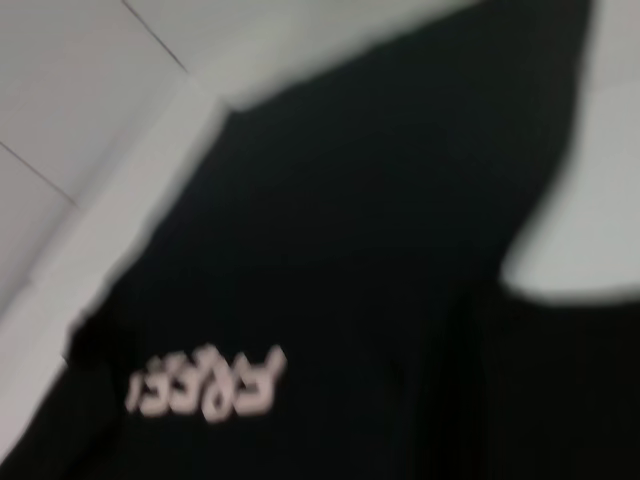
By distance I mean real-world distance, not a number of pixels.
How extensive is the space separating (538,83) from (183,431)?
1.329ft

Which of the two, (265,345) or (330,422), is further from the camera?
(265,345)

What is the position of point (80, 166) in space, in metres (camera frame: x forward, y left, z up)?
(1.089, 0.438, 0.134)

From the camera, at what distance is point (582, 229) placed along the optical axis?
14.35 inches

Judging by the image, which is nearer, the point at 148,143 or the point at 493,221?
the point at 493,221

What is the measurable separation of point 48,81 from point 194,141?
26.5cm

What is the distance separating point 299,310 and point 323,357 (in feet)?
0.23

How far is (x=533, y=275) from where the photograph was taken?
1.184 ft

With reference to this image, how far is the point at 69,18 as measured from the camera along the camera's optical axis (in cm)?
111.5

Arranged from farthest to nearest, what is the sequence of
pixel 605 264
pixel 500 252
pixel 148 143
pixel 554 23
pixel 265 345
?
pixel 148 143 > pixel 554 23 > pixel 265 345 > pixel 500 252 > pixel 605 264

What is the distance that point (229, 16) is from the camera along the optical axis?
45.87 inches

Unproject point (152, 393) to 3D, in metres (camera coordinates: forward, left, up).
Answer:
(0.539, 0.153, -0.135)

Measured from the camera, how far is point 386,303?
0.43 meters

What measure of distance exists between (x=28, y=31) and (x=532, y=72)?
35.14 inches

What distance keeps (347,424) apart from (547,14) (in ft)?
1.49

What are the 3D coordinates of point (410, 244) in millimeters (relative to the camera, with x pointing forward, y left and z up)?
(460, -64, -2)

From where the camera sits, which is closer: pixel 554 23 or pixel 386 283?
pixel 386 283

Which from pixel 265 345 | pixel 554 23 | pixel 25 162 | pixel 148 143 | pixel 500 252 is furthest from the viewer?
pixel 148 143

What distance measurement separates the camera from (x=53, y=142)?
105.8 cm

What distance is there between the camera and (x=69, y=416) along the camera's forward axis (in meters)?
0.61

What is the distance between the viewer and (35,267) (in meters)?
1.00

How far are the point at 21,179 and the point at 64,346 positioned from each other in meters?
0.37

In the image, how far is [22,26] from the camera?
3.437 feet
